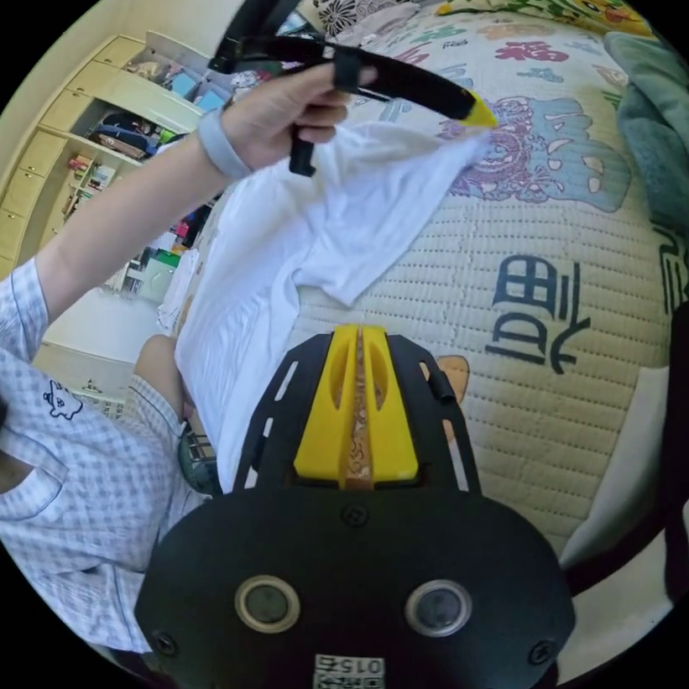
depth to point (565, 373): 9.4cm
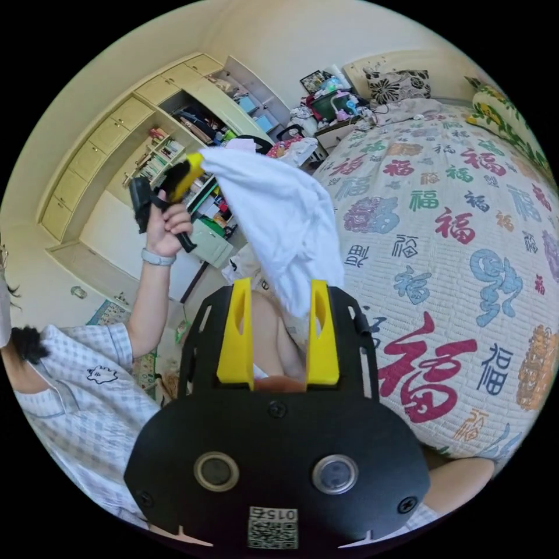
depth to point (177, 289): 257.0cm
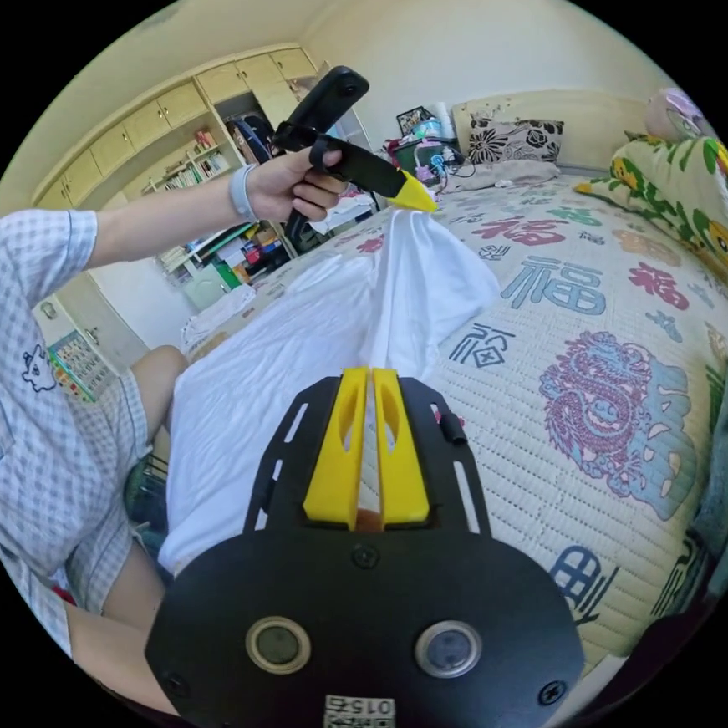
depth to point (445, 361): 23.2cm
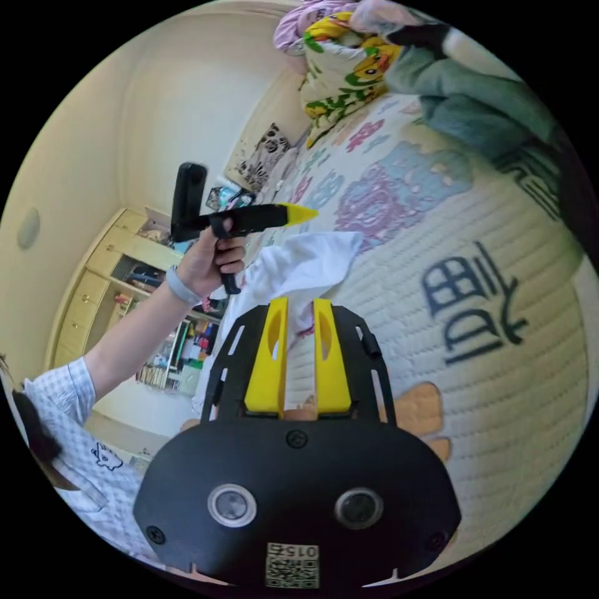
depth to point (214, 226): 18.1cm
